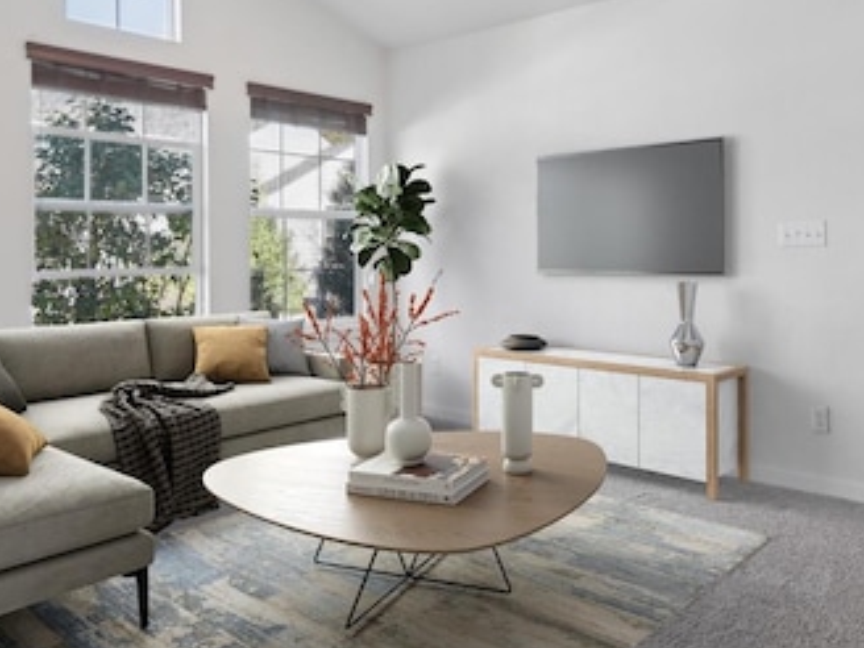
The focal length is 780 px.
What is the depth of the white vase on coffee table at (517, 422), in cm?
258.2
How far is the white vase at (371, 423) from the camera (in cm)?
273.2
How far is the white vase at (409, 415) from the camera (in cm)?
251.2
